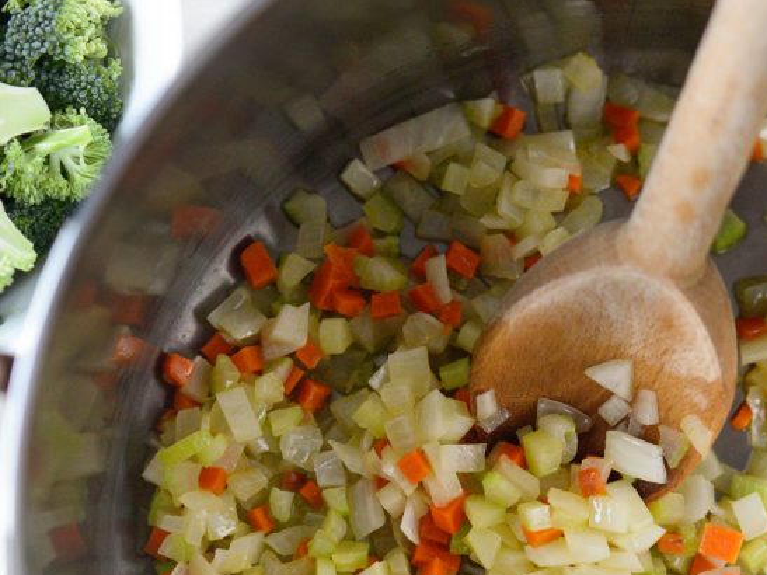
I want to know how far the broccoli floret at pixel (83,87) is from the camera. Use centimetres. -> About 53.8cm
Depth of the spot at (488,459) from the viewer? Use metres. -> About 0.588m
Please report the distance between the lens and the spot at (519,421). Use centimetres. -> About 58.6cm
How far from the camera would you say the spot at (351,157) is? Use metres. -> About 0.591m
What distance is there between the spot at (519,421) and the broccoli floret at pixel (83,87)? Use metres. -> About 0.159m
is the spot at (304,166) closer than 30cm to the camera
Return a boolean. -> False
